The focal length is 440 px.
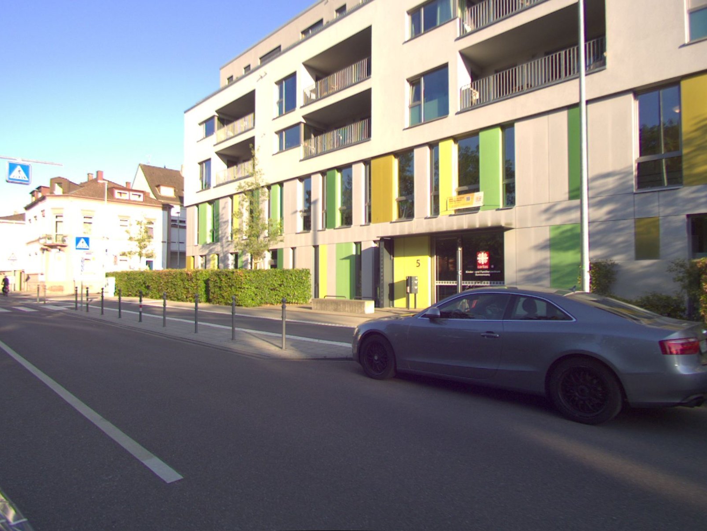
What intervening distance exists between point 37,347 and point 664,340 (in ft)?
36.8

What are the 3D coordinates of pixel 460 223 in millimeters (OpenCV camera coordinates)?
(4108, -1577, 17207)

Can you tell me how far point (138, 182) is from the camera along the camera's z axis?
5559 centimetres

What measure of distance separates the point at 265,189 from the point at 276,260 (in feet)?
14.6

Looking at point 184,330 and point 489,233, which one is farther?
point 489,233

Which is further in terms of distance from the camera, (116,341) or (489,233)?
(489,233)

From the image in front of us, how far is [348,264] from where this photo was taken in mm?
21281

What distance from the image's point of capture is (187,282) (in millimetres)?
25448

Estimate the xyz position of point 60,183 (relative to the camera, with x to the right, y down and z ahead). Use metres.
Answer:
(-29.18, -7.87, 42.44)

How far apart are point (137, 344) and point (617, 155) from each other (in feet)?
47.5

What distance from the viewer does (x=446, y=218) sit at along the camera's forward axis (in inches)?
694

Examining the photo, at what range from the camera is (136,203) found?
157 feet

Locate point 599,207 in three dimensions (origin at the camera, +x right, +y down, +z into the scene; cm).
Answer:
(756, -173, 1398)

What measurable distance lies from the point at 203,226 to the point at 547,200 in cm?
2366

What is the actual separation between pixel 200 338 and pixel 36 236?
44916 mm

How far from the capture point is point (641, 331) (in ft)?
14.5

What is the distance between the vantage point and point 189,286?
24678mm

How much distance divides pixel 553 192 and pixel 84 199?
44978mm

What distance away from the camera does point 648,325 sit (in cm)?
445

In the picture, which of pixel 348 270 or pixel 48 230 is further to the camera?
pixel 48 230

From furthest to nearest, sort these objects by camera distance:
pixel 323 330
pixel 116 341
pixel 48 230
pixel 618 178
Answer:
pixel 48 230, pixel 618 178, pixel 323 330, pixel 116 341

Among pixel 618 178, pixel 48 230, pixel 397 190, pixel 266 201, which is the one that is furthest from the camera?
pixel 48 230

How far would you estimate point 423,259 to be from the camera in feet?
60.2
